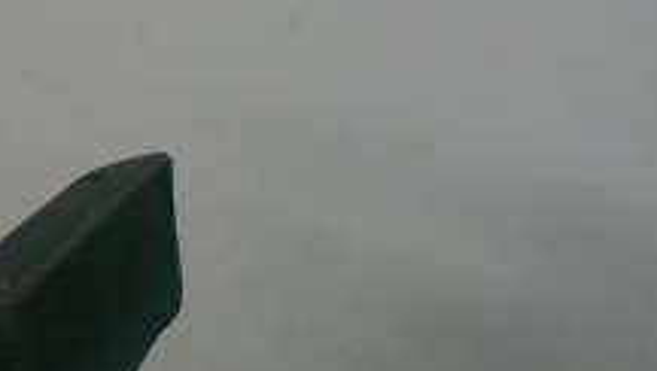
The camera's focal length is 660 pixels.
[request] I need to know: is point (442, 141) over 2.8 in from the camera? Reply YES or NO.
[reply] YES
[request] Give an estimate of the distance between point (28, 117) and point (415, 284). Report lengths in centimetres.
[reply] 12 cm
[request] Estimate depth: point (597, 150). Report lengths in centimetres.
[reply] 16 cm
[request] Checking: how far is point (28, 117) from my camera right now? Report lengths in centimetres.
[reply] 20 cm
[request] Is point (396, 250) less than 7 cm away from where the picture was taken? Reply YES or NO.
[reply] NO
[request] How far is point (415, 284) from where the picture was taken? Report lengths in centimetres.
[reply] 15 cm
